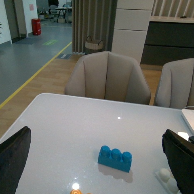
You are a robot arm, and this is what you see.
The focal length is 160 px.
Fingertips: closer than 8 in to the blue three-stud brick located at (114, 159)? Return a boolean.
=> false
